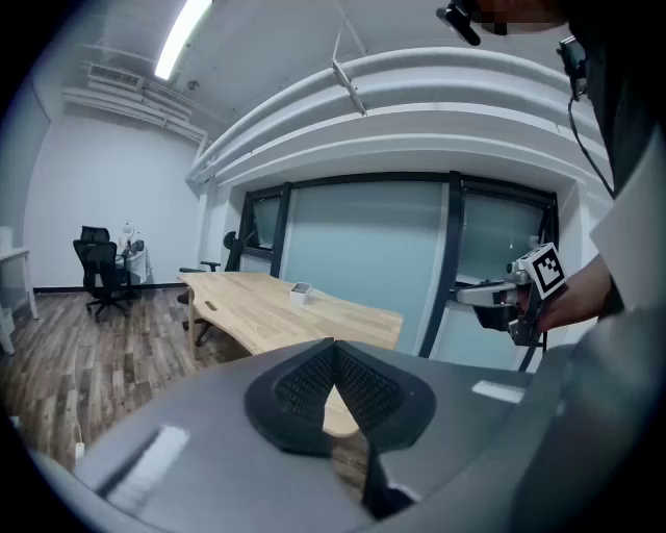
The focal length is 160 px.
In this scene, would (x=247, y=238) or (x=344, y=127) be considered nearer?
(x=344, y=127)

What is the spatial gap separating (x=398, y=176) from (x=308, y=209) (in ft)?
3.357

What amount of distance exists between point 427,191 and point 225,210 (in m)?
2.671

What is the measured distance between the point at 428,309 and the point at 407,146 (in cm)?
124.2

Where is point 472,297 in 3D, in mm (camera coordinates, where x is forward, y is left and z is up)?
(204, -231, -54)

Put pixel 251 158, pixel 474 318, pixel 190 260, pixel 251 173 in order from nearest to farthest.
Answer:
pixel 474 318 < pixel 251 158 < pixel 251 173 < pixel 190 260

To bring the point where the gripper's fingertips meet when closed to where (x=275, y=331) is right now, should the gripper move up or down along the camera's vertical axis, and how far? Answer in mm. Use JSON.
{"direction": "down", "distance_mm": 193}

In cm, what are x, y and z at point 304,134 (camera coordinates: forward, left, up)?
(116.0, 25.1, 115.9)

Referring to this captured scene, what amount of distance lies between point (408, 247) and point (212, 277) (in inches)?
61.95

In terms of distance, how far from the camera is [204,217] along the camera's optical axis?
7.594 ft

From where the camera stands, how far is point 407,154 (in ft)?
3.045

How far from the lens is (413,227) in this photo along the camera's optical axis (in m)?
1.201

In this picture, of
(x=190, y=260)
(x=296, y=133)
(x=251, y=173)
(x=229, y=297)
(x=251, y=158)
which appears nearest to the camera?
(x=229, y=297)

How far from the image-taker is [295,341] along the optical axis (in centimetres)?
49.0

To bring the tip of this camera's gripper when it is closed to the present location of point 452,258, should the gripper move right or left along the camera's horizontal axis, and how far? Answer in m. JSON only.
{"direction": "right", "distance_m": 0.857}

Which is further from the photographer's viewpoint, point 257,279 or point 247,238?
point 247,238

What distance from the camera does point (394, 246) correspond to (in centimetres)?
127.8

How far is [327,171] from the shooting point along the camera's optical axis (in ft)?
4.674

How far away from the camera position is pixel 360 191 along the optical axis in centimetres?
143.7

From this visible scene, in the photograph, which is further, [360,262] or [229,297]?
[360,262]

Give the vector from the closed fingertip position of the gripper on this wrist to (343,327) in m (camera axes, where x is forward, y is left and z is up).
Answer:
(0.545, -0.042, -0.222)

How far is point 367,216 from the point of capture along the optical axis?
140.3 cm

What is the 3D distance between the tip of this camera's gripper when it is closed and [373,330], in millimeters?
621

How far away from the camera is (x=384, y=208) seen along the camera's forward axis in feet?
4.341

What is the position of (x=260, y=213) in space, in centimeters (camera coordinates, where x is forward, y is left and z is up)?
(235.4, 116.3, 81.7)

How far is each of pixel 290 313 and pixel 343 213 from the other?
114.6cm

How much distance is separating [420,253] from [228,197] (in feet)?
8.867
